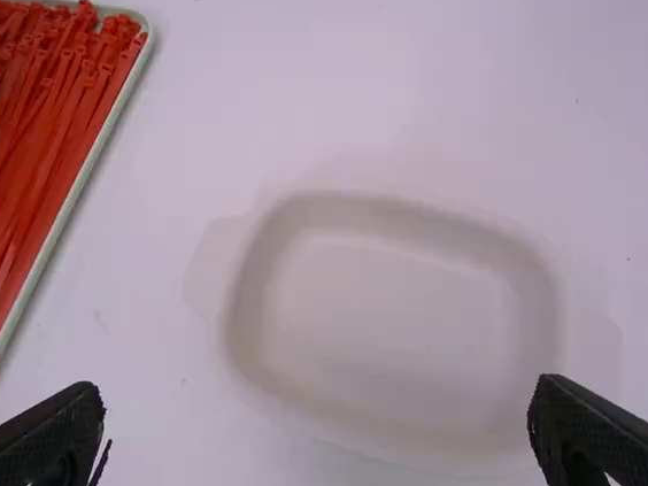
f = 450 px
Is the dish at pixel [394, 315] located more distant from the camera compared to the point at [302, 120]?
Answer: no
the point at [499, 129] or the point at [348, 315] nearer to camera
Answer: the point at [348, 315]
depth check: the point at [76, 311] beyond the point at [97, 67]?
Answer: no
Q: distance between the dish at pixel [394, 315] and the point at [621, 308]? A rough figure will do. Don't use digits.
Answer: fourteen centimetres
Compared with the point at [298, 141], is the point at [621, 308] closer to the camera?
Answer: yes
